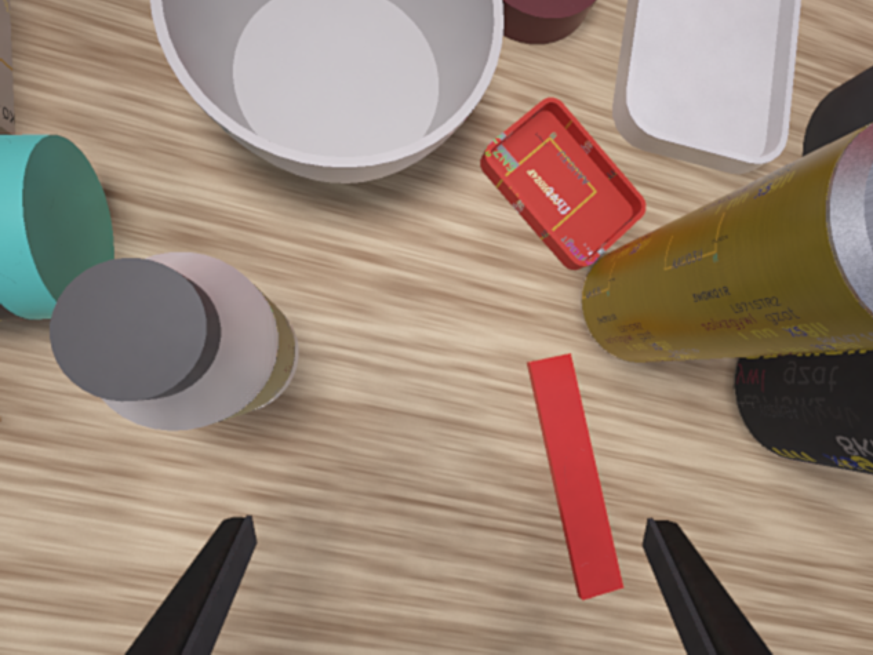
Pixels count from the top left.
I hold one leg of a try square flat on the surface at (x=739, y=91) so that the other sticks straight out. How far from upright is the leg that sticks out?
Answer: About 0°
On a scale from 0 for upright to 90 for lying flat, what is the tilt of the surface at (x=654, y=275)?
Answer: About 0°
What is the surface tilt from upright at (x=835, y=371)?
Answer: About 0°
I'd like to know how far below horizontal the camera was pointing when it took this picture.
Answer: About 79°
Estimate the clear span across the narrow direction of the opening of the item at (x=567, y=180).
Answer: About 4.2 centimeters
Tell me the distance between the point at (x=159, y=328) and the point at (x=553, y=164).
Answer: About 18.8 centimeters
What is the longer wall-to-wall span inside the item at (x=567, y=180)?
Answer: About 6.4 centimeters
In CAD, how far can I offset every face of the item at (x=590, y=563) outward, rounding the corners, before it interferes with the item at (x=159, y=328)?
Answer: About 9.7 centimeters
